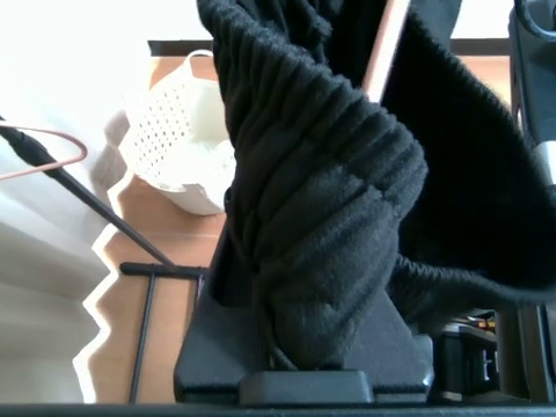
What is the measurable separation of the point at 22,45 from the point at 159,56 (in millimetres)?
881

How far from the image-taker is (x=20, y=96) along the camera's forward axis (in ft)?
2.94

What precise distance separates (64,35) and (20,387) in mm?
984

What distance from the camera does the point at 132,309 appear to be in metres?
1.27

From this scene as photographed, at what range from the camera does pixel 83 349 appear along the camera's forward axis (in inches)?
47.93

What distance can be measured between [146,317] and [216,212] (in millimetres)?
434

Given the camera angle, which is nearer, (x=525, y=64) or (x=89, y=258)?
(x=525, y=64)

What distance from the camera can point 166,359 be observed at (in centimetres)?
120.1

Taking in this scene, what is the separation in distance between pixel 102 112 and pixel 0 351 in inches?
32.00

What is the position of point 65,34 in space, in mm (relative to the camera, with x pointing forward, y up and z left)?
(1068, 515, 626)

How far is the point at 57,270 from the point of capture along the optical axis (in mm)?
1092

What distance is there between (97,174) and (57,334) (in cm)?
54.0

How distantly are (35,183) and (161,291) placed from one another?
53.7 centimetres

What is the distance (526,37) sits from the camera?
1.509 feet

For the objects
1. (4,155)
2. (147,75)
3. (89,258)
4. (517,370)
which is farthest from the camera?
(147,75)

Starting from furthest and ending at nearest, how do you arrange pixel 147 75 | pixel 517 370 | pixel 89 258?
1. pixel 147 75
2. pixel 89 258
3. pixel 517 370

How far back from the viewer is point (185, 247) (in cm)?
135.4

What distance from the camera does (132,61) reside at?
1537 mm

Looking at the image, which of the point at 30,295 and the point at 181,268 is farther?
the point at 181,268

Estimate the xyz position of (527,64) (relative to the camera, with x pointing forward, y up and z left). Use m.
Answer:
(0.448, 0.164, -0.283)

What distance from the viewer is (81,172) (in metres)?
1.19

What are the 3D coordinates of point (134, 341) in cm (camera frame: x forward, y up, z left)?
(123.2, -44.5, 47.9)

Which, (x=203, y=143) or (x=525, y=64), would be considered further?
(x=203, y=143)
